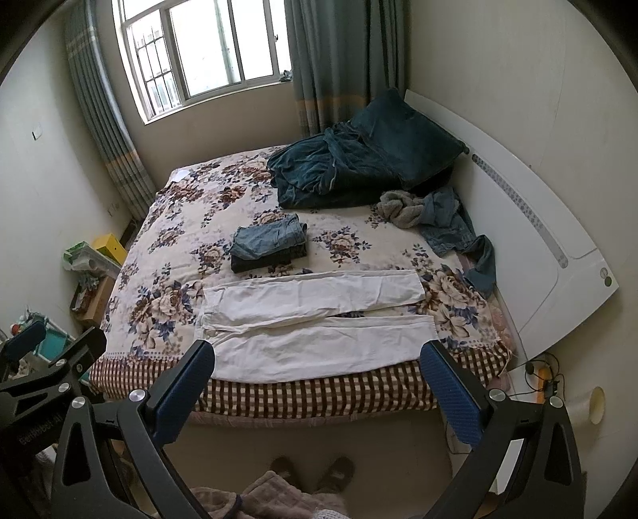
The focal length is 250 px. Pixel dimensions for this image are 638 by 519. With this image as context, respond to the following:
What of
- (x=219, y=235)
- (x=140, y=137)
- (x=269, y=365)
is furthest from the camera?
(x=140, y=137)

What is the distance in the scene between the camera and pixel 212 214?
1240mm

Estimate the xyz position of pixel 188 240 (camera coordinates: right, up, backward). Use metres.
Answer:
(-0.664, 0.155, -1.134)

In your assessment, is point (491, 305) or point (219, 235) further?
point (219, 235)

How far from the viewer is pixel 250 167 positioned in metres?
1.523

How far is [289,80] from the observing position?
148.7cm

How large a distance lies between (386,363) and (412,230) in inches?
25.25

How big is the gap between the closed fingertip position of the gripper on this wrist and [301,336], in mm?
671

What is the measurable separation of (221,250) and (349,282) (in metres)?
0.597

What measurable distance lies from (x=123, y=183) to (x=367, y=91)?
236.7 centimetres

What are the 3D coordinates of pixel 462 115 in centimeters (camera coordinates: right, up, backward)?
(75.3, 80.2, -91.1)

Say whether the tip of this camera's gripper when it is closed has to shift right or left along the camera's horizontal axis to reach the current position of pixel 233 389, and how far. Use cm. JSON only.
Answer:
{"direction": "left", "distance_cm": 26.2}

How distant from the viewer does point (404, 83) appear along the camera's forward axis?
139.6 cm

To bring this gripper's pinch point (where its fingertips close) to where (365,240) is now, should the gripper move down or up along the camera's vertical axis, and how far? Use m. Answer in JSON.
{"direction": "up", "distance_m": 0.167}

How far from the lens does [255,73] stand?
1485 mm

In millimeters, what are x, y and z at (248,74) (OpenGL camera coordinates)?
(-565, 1611, -1485)

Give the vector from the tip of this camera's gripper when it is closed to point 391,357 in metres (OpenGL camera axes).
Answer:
(0.229, -0.234, -0.568)

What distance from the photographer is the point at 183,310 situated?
2.883ft

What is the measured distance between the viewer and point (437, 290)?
0.850m

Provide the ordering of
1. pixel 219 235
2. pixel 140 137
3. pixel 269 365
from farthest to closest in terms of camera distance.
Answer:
pixel 140 137, pixel 219 235, pixel 269 365

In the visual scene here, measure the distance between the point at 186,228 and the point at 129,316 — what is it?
56.6 centimetres

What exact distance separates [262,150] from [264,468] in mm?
2010

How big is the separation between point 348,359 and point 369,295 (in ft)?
0.827

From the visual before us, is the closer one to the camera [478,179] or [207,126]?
[478,179]

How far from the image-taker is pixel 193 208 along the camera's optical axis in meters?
1.304

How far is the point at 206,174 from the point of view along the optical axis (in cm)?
155.3

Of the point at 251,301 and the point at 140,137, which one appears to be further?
the point at 140,137
